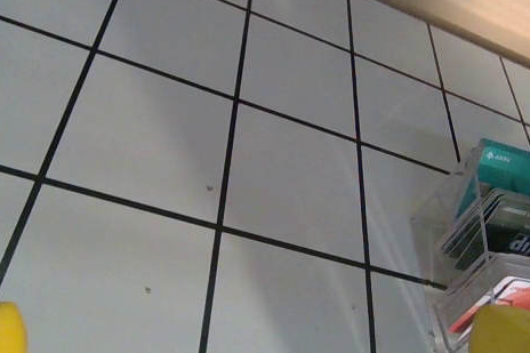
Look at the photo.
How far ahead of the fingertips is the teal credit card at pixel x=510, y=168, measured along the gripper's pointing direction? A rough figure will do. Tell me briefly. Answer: 185 millimeters more.
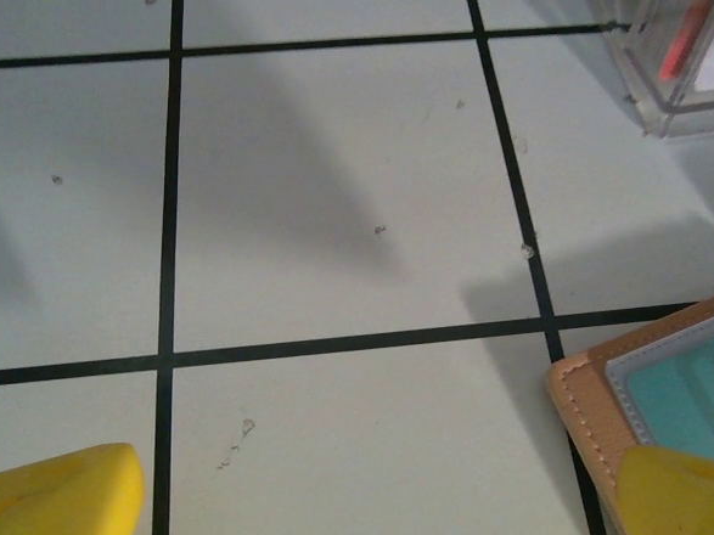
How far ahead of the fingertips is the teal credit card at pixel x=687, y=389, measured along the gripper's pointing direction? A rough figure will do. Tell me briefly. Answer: 24 millimeters more.
